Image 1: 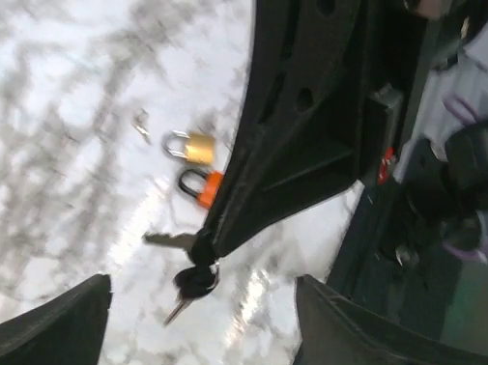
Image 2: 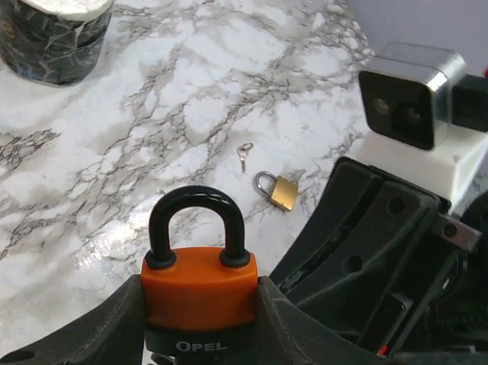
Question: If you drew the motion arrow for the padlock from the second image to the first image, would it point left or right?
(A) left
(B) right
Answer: (A) left

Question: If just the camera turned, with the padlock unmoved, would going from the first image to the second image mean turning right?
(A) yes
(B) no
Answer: (B) no

